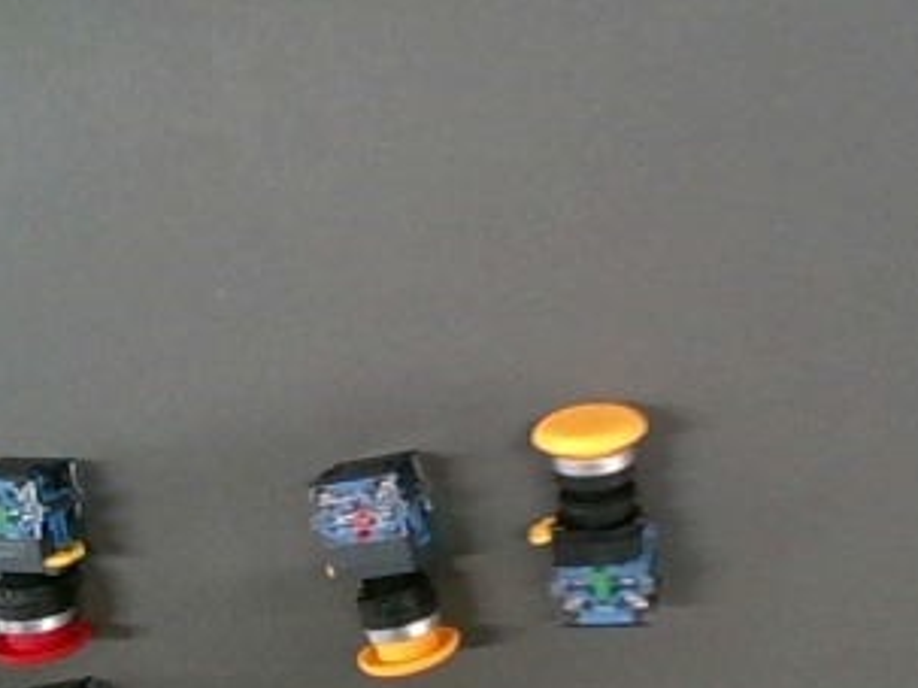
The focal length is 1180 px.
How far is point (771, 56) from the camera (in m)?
0.383
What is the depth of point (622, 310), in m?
0.418
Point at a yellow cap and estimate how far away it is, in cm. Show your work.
Location: (586, 431)
Opposite edges: (534, 431), (646, 431)
Size in the image = 646 − 534 = 112 px
Actual size ≈ 4.0 cm
Distance from the camera = focal length × actual size / size in the image = 1180 × 4.0 / 112 = 42.1 cm
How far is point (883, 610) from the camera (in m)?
0.439
